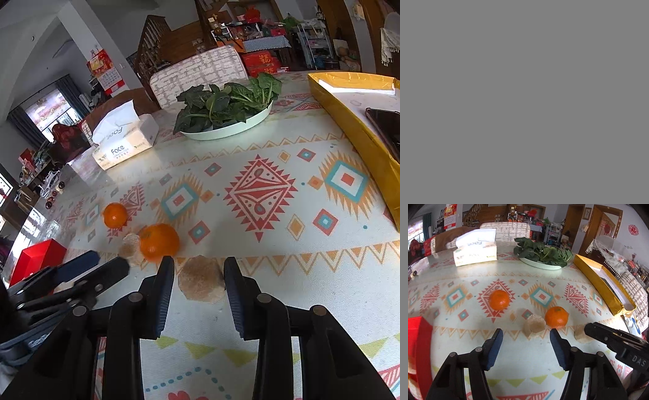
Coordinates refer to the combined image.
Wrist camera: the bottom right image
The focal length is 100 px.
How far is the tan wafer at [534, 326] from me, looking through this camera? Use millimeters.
125 millimeters

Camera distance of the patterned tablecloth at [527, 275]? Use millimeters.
239 millimeters

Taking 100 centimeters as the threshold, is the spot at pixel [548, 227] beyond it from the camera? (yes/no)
Yes

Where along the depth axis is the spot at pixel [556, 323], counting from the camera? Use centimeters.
13.4 centimeters

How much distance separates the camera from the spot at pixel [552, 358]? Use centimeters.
11.6 centimeters

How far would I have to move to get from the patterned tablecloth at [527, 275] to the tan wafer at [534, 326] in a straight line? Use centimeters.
15.4 centimeters

